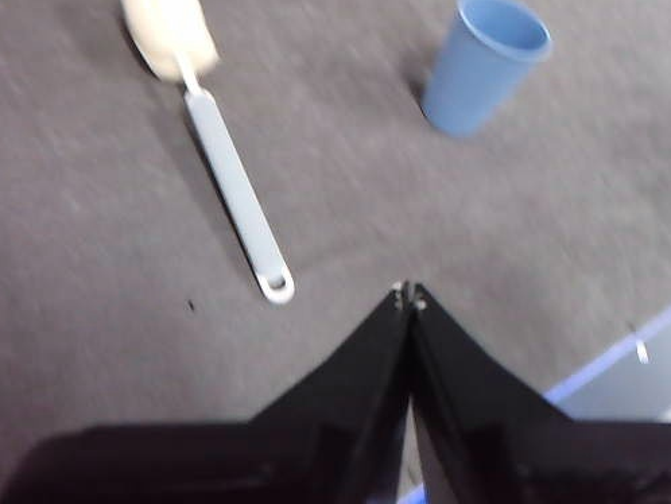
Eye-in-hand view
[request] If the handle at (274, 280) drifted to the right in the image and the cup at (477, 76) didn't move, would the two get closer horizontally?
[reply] yes
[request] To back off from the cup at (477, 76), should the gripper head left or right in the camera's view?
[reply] left
